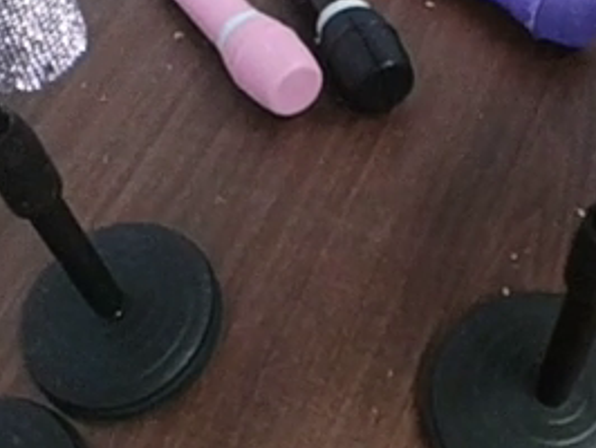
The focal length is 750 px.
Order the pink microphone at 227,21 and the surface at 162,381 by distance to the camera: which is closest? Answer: surface at 162,381
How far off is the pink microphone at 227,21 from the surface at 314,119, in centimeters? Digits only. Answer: 8.6
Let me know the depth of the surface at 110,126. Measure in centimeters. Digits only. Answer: 47.4
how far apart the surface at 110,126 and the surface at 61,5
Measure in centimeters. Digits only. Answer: 26.1
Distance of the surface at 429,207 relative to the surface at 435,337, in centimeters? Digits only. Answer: 7.8
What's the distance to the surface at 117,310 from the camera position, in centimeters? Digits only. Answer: 36.9
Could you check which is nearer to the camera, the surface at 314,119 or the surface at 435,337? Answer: surface at 435,337
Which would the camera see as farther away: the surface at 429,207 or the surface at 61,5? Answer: surface at 429,207
